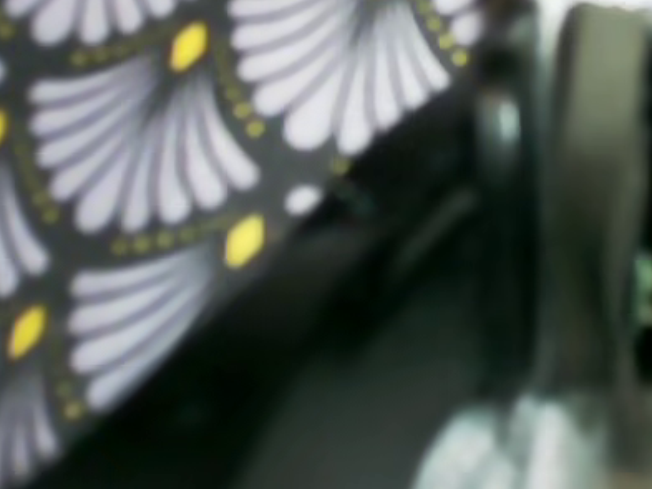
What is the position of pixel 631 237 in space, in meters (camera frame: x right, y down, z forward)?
(0.033, 0.000, 0.095)

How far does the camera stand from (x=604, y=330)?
0.10 meters

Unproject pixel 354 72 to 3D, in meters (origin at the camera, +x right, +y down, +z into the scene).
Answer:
(0.004, -0.024, 0.125)

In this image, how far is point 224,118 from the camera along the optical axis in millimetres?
129

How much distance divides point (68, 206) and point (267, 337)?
0.224ft

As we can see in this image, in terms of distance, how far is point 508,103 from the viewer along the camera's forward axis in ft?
0.30

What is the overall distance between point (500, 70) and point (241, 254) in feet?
0.15

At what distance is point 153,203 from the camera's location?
0.426ft

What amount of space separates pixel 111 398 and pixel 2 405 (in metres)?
0.01

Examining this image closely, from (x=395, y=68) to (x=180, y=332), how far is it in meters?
0.04

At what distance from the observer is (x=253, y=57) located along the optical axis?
128 mm

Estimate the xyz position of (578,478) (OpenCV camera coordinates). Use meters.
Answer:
(0.029, 0.027, 0.104)

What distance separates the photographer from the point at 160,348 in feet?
0.42

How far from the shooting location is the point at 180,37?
0.431 ft

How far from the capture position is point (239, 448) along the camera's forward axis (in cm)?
6.4

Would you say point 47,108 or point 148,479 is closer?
point 148,479

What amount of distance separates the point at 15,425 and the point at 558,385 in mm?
69

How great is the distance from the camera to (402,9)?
124 millimetres
